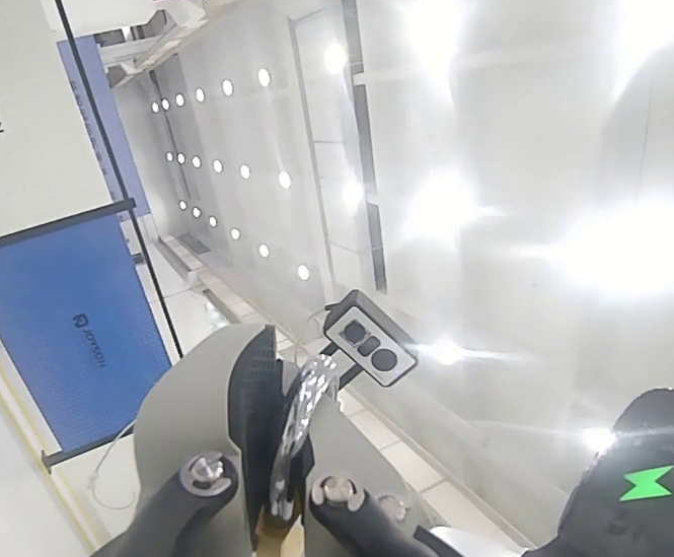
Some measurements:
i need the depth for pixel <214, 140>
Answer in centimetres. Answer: 888.1cm
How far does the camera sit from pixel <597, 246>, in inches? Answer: 170.5in
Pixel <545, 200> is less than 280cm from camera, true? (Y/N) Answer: N
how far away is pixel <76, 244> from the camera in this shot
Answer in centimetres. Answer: 289.5cm
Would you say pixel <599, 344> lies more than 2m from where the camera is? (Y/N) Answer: Y
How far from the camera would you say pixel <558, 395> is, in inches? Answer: 192.1in
